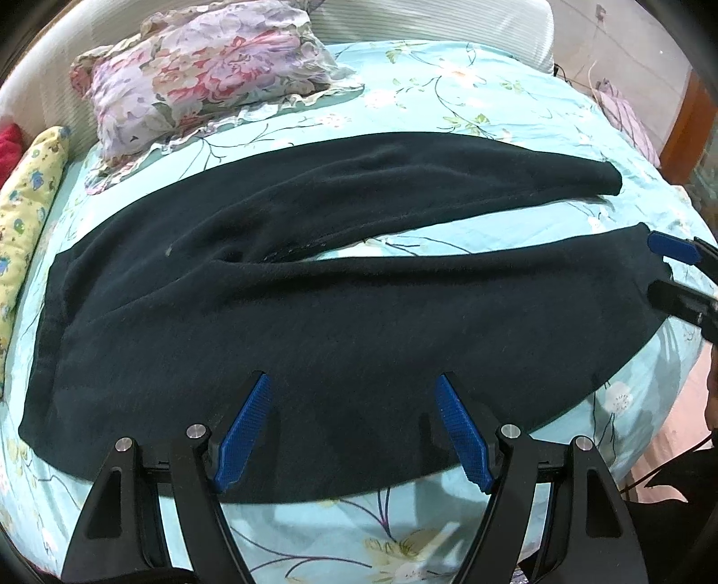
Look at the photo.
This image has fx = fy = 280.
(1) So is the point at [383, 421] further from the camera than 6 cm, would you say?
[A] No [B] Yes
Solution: [B] Yes
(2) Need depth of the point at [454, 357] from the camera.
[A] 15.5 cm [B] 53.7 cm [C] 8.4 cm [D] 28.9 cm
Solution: [A] 15.5 cm
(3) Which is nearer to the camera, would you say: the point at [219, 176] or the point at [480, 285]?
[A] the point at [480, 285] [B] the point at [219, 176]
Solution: [A] the point at [480, 285]
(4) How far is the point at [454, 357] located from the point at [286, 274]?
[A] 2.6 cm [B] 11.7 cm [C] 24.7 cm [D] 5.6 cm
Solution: [B] 11.7 cm
